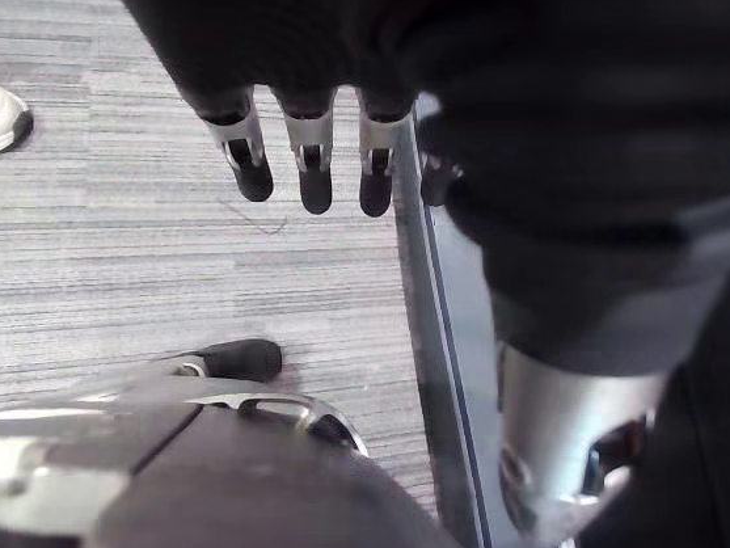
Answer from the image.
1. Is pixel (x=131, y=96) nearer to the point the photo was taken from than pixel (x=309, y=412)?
no
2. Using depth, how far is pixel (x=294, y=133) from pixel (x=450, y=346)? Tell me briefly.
Between pixel (x=294, y=133) and pixel (x=450, y=346), the distance is 36.9 cm.
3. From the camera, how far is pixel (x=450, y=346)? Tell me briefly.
In this image, the depth of pixel (x=450, y=346) is roughly 46.4 cm.
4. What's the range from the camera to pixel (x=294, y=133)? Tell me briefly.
Pixel (x=294, y=133) sits 14.4 cm from the camera.
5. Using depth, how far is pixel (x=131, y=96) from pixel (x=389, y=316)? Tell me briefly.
The segment joining pixel (x=131, y=96) and pixel (x=389, y=316) has a length of 50.9 cm.
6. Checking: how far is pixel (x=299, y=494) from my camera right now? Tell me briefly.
From the viewpoint of this photo, pixel (x=299, y=494) is 11.4 cm away.
